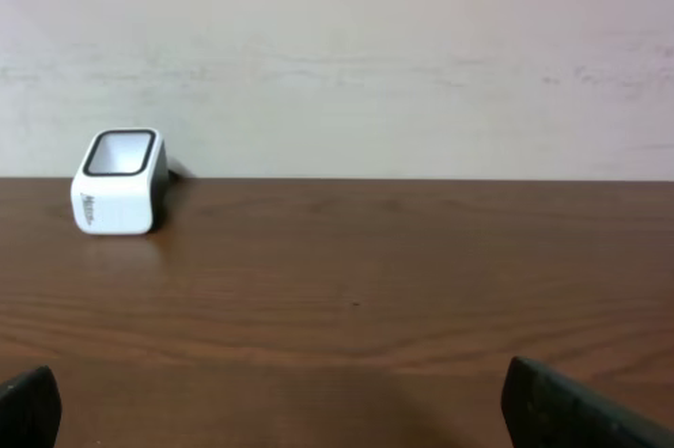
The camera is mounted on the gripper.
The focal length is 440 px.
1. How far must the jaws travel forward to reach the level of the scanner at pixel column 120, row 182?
Close to 38 cm.
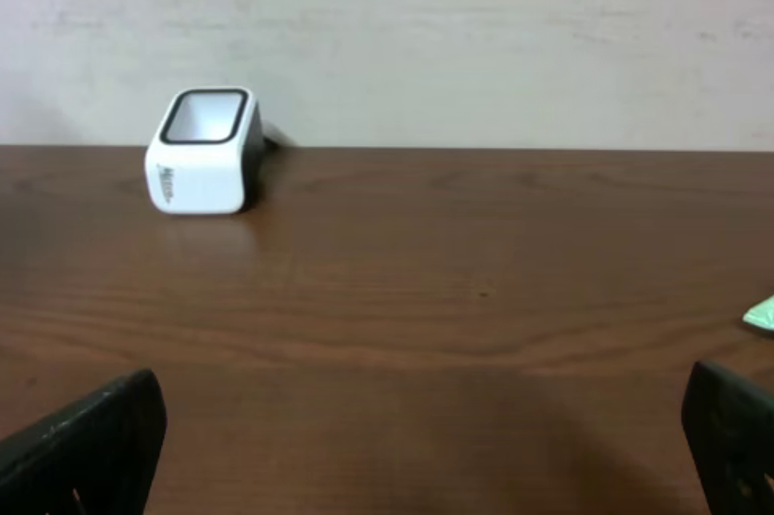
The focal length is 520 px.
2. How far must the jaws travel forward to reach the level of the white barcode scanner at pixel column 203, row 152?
Close to 37 cm.
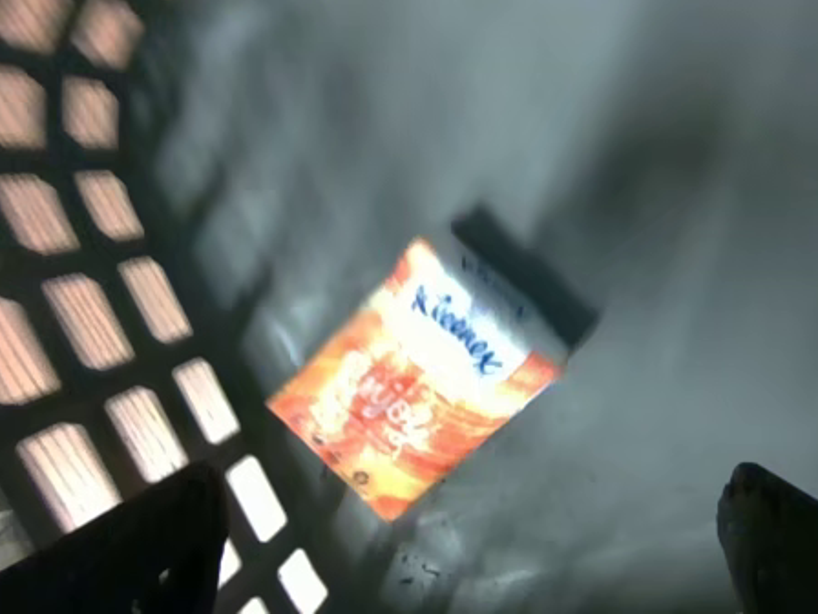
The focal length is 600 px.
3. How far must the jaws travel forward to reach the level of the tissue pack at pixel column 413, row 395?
Close to 6 cm.
